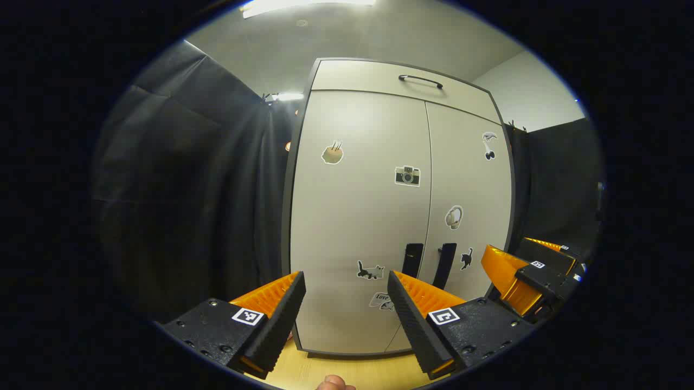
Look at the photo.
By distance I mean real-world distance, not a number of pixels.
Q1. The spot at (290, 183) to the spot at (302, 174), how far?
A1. About 0.028 meters.

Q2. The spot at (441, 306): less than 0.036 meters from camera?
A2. No.

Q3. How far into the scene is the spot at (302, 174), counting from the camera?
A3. Close to 0.297 meters.

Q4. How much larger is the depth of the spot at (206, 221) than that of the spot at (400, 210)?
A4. The gap is 0.237 meters.

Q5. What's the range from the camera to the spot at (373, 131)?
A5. About 0.303 meters.

